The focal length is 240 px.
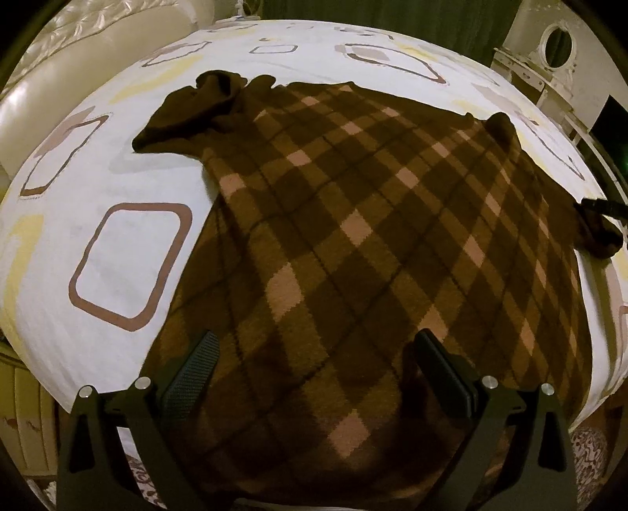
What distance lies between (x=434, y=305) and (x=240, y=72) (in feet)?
1.433

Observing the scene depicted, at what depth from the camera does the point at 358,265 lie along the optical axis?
0.138m

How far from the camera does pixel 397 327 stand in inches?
4.74

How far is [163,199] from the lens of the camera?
16.1 cm

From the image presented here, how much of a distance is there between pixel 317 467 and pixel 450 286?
12.8cm

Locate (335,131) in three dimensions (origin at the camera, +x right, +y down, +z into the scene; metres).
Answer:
(0.018, -0.123, 0.201)

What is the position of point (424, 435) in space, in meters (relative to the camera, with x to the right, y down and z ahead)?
(0.056, 0.089, 0.091)

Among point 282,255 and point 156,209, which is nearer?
point 282,255

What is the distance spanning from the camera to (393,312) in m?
0.125

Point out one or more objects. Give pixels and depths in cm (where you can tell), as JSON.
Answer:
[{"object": "cream tufted headboard", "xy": [59, 59]}, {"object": "brown plaid knit garment", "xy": [353, 236], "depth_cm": 14.7}, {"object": "bed sheet", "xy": [78, 177]}]

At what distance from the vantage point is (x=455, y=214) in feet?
0.535

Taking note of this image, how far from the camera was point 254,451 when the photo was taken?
0.087 m

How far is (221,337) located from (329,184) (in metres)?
0.124

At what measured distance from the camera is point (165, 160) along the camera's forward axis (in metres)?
0.184

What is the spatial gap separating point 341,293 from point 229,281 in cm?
6.3

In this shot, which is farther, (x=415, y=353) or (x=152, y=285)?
(x=152, y=285)

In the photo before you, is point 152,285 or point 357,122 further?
point 357,122

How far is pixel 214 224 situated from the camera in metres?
0.145
